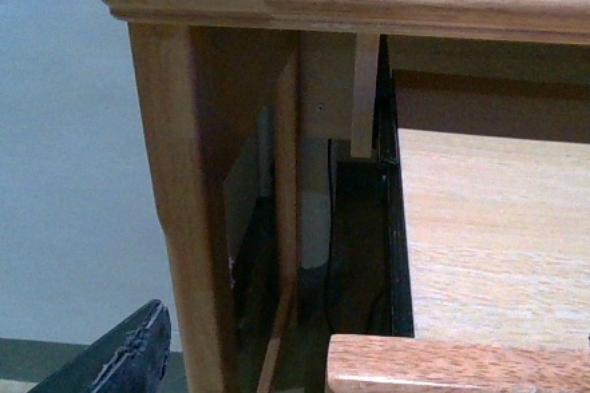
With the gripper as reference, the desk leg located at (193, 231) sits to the left.
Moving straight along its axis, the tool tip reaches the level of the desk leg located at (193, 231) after 0.247 meters.
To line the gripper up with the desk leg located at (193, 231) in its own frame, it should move 0.108 meters to the left and 0.133 meters down.
